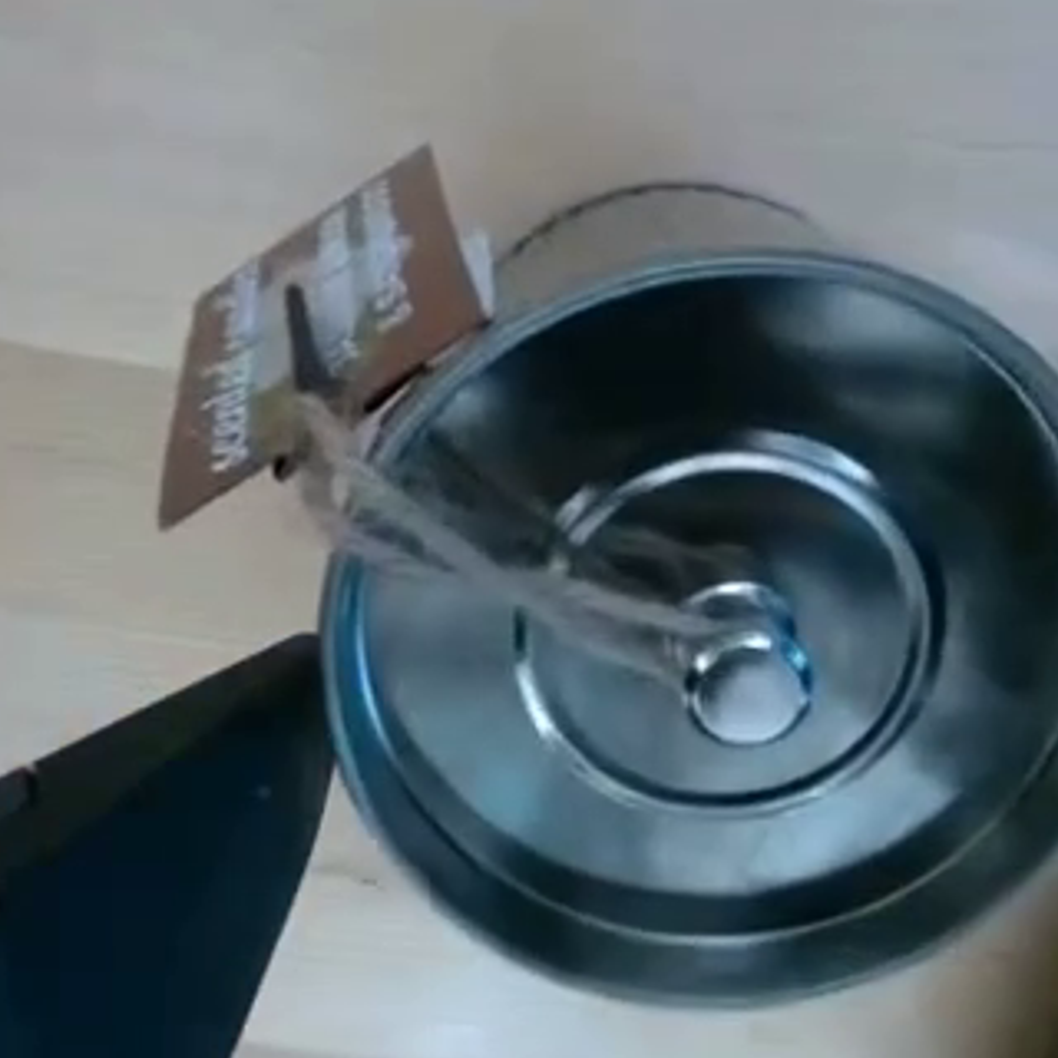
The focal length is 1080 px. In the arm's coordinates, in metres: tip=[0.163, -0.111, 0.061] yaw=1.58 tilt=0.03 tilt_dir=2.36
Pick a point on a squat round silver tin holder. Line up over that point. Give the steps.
Squat round silver tin holder: at (738, 719)
Where the gripper would land: (741, 684)
Error right in the image ~ -0.002 m
Error up in the image ~ 0.004 m
Image right, in the arm's axes = (cos(yaw), sin(yaw)) = (cos(1.58), sin(1.58)) = (-0.009, 1.000)
Image up, in the arm's axes = (-sin(yaw), cos(yaw)) = (-1.000, -0.009)
Move = error right * image right + error up * image up = -0.002 * (-0.009, 1.000) + 0.004 * (-1.000, -0.009) = (-0.004, -0.002) m
New position = tip + move = (0.163, -0.111) + (-0.004, -0.002) = (0.159, -0.113) m
Distance to move = sqrt((-0.004)**2 + (-0.002)**2) = 0.004 m
Already lined up (within 0.02 m)? 0.004 < 0.02, so yes
